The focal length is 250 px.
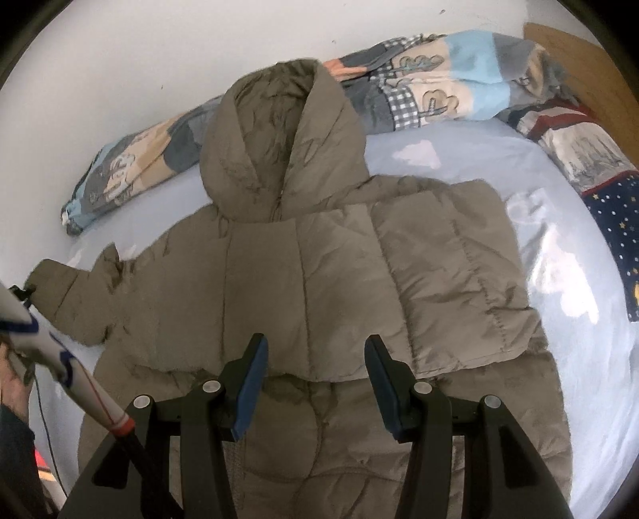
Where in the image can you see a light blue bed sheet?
(559, 280)

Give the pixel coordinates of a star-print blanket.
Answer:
[599,168]

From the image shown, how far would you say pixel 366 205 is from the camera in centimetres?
24.0

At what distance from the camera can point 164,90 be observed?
2.206 feet

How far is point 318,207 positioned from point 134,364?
0.285 m

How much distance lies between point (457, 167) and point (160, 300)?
464 millimetres

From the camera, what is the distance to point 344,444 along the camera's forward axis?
134 mm

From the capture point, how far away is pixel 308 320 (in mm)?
176

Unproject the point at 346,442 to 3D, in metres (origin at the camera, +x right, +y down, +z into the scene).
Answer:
(0.021, 0.111, 0.134)

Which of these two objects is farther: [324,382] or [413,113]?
[413,113]

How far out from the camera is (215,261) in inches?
9.30

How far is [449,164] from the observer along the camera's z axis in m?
0.342

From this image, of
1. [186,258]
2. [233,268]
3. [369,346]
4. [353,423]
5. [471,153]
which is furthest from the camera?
[471,153]

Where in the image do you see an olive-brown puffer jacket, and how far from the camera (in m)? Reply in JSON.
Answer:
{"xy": [320, 288], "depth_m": 0.188}

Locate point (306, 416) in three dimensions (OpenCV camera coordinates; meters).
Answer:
(-0.006, 0.100, 0.153)

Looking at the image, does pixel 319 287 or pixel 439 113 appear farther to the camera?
pixel 439 113

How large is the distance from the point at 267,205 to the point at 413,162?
256 mm

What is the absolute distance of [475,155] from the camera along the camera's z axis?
0.342 meters

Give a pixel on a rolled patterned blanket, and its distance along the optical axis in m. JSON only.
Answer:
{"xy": [419, 88], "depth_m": 0.353}

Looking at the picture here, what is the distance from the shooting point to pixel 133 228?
45.3 centimetres

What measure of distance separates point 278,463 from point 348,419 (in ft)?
0.198
